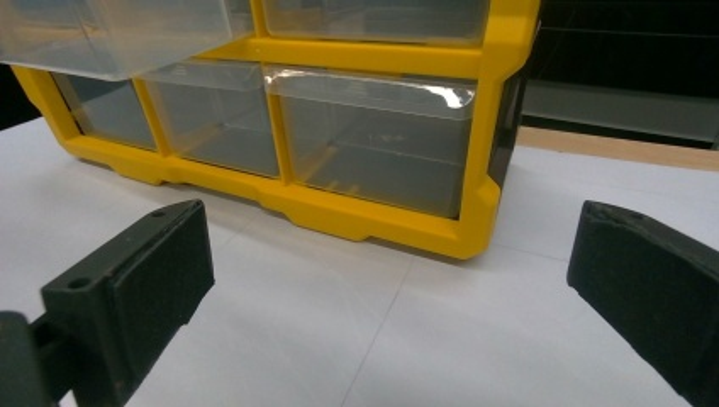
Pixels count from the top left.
Query: Tell me how far into the scene the yellow drawer organizer at (x=487, y=128) sits, measured from the camera. Use inches. Round it. Digits only.
Result: 7
Query: At which pixel can you see any white table sheet, and how far away, in inches?
Result: (x=356, y=312), 8 inches
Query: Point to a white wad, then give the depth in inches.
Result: no white wad in this image
